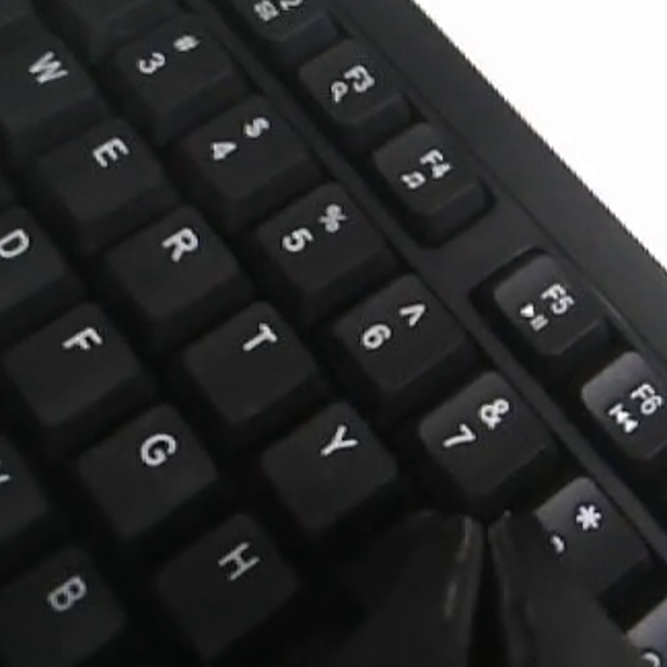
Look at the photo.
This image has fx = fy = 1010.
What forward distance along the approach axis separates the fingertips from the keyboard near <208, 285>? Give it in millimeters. Approximately 37 mm
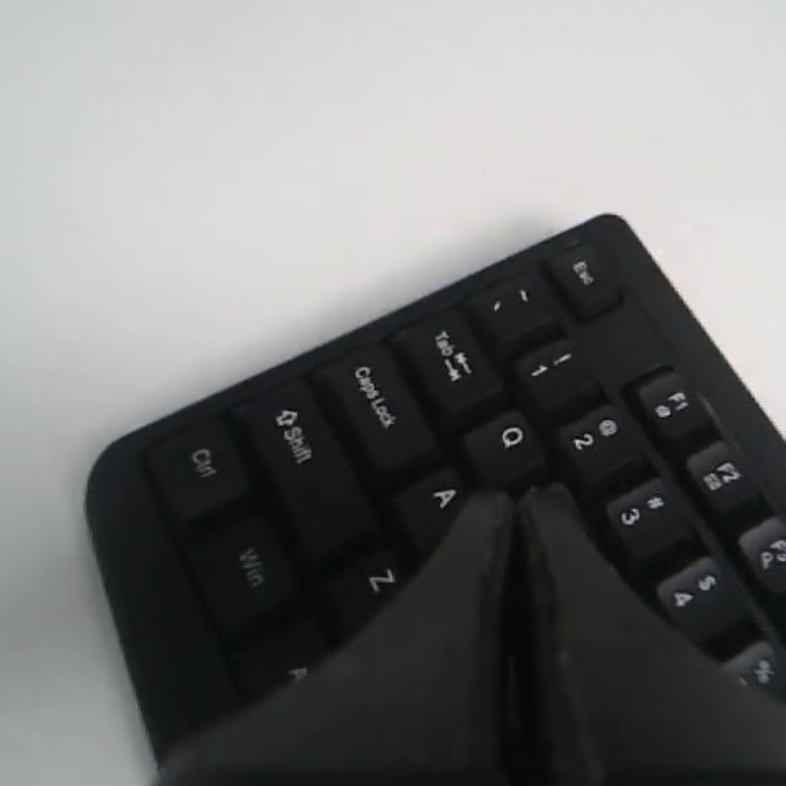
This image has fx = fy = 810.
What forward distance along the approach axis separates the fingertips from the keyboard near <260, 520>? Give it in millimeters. Approximately 45 mm
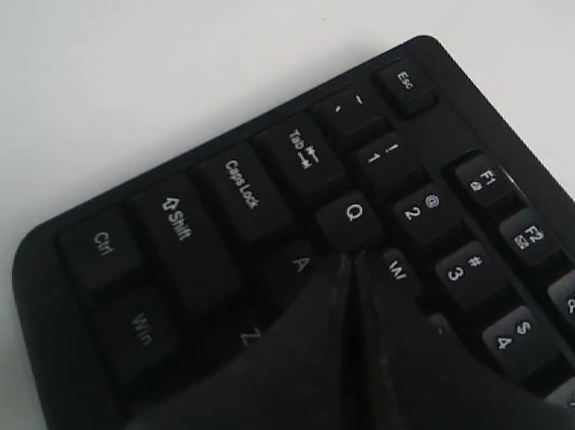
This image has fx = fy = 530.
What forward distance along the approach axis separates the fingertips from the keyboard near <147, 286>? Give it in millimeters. Approximately 14 mm
